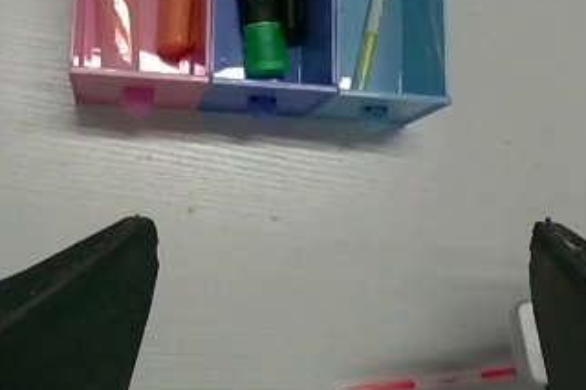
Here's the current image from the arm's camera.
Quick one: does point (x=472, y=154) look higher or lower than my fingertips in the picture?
higher
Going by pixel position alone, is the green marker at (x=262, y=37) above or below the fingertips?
above
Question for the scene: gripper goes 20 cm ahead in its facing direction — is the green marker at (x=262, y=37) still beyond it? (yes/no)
yes
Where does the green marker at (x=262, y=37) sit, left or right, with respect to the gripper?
left
